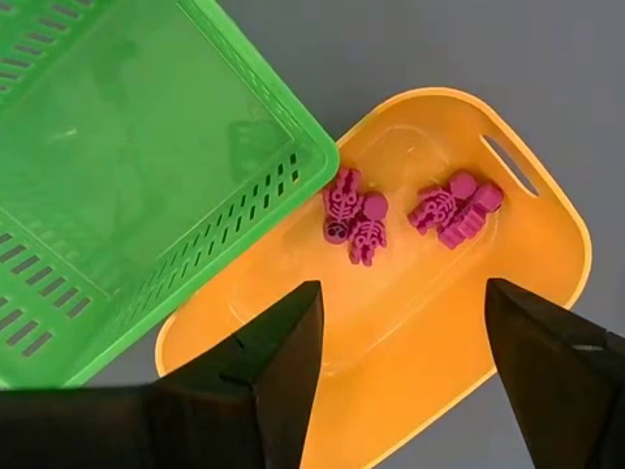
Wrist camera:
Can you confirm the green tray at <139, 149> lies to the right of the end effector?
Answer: No.
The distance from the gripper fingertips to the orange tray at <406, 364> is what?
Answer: 10.1 cm.
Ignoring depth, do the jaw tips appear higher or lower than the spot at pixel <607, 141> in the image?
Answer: Lower.
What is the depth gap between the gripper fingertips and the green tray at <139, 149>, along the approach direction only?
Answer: 9.0 cm.
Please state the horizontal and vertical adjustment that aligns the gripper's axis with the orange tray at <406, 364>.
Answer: Right by 1.0 cm / down by 7.2 cm.
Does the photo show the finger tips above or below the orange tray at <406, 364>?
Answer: Above.
